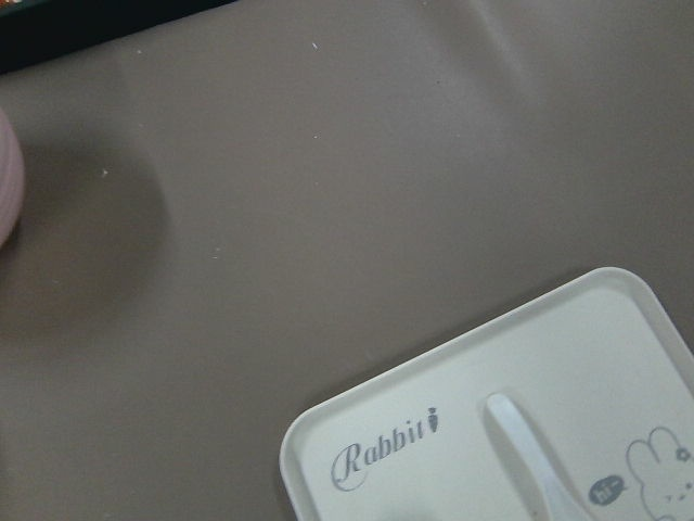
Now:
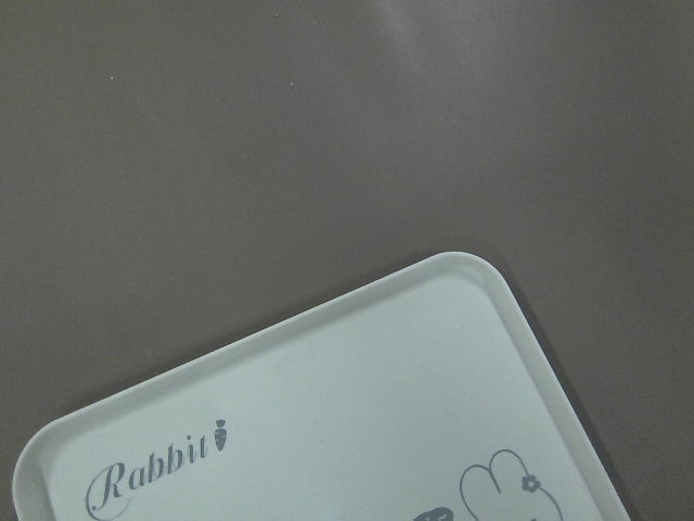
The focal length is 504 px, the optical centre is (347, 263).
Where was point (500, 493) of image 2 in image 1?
[660, 462]
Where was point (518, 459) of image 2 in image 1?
[671, 435]
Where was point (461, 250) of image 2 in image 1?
[611, 265]
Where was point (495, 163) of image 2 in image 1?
[628, 195]
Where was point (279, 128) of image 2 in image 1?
[450, 171]
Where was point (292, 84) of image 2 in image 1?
[457, 134]
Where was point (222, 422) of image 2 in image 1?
[433, 410]
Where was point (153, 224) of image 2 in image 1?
[359, 251]
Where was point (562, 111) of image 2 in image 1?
[677, 151]
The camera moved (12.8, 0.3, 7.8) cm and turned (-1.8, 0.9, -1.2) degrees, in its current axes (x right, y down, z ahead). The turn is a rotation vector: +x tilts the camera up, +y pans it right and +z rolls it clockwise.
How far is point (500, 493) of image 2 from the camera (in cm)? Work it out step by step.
Same point in image 1: (660, 462)
Lens distortion: small
Without the rotation = (660, 462) rotated by (1.8, -0.9, 1.2) degrees = (642, 448)
Parallax in x = 642 - 500 = 142 px
Pixels from centre = 642 - 347 = 295 px
Depth = (focal length · move right - pixels from centre · move ahead) / parallax = (504 · 12.8 - 295 · 7.8) / 142 = (6451.2 - 2301) / 142 = 4150.2 / 142 = 29.2 cm
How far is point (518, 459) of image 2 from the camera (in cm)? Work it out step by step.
Same point in image 1: (671, 435)
Lens distortion: small
Without the rotation = (671, 435) rotated by (1.8, -0.9, 1.2) degrees = (653, 422)
Parallax in x = 653 - 518 = 135 px
Pixels from centre = 653 - 347 = 306 px
Depth = (focal length · move right - pixels from centre · move ahead) / parallax = (504 · 12.8 - 306 · 7.8) / 135 = (6451.2 - 2386.8) / 135 = 4064.4 / 135 = 30.1 cm
